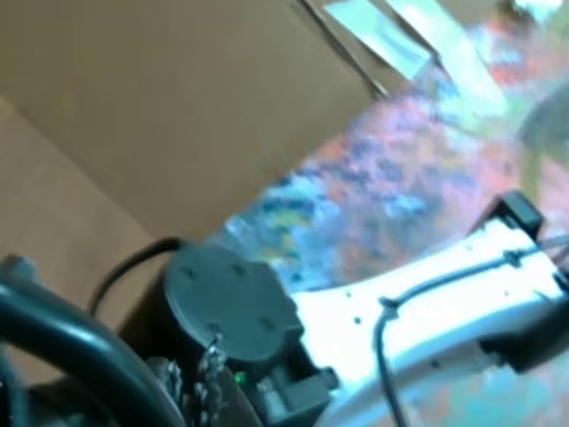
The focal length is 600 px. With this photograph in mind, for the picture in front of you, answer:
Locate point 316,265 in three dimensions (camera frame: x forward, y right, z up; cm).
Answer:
(108.7, 5.2, -9.0)

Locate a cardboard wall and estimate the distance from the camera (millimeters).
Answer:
(80, 10), 843 millimeters

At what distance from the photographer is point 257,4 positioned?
87.3cm

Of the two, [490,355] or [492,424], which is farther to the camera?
[492,424]

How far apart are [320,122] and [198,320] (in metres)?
0.763

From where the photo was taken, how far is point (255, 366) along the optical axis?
0.804ft

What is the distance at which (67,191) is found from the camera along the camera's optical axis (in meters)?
0.863

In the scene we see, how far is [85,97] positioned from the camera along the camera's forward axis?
899 millimetres

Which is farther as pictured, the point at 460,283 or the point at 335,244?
the point at 335,244

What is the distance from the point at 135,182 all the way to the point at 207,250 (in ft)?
2.442

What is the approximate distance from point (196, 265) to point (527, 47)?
85.8cm

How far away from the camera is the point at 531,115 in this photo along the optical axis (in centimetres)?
100.7

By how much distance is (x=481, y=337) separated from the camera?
445 millimetres

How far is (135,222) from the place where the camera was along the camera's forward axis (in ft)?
3.243

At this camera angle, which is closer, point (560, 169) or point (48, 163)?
point (48, 163)

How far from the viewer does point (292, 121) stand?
3.151ft

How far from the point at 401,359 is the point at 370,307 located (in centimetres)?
3.8

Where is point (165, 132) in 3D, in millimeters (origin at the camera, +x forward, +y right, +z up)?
(941, -192, 130)
